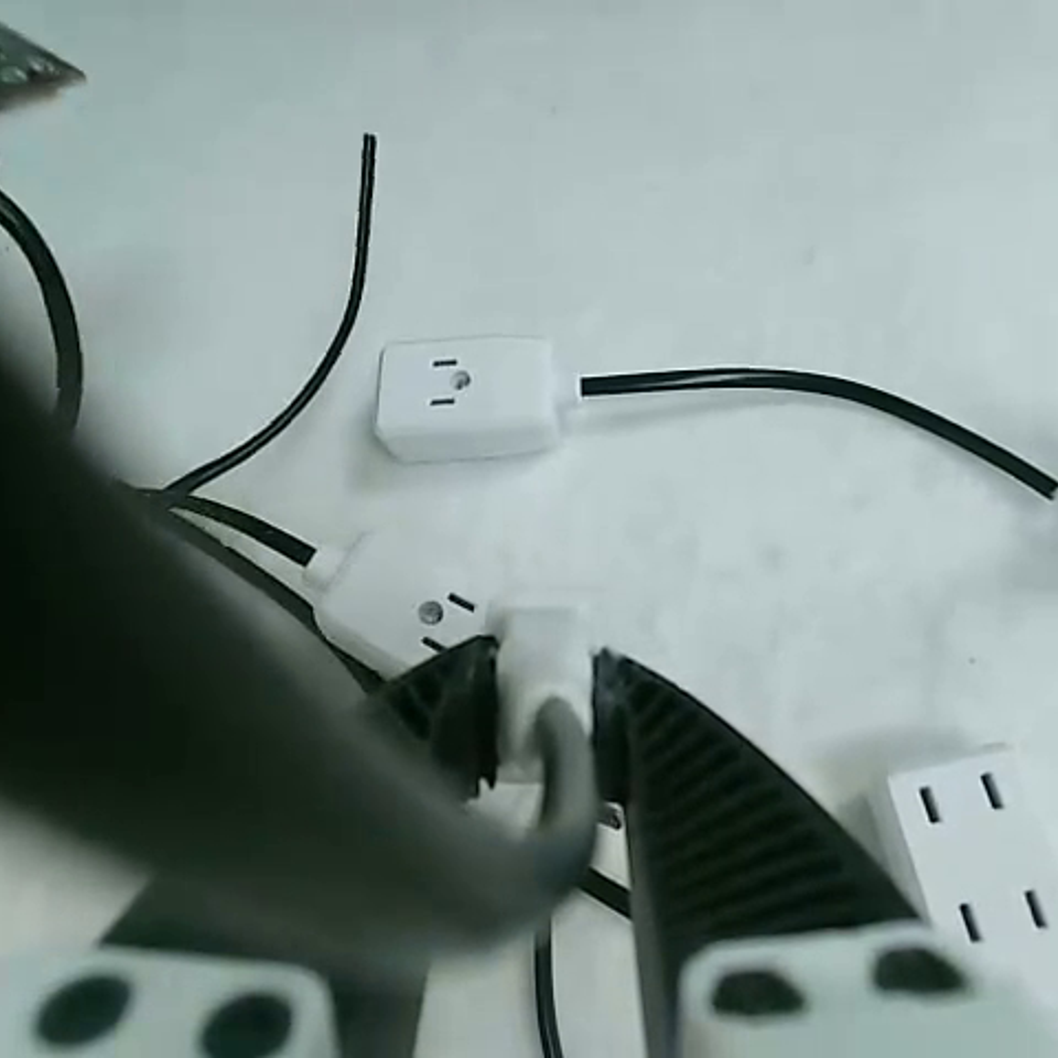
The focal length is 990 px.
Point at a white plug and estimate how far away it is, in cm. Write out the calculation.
Pixel: (457, 397)
Edges: (378, 404), (576, 391)
Size in the image = sqrt((576 - 378)^2 + (404 - 391)^2) = 198 px
True size: about 5.5 cm
Distance from the camera = focal length * true size / size in the image = 990 * 5.5 / 198 = 27.5 cm
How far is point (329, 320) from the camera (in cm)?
32.0
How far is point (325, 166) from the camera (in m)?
0.36
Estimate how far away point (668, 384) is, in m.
0.28
